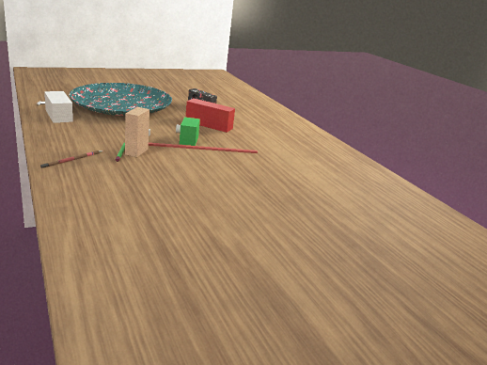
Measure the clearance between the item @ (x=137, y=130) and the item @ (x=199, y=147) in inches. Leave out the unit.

0.5

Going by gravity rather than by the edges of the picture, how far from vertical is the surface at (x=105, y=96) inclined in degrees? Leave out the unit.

88

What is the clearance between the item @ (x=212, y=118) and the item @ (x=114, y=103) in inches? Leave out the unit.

2.3

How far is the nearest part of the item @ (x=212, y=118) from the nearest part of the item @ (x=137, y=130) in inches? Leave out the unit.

8.8

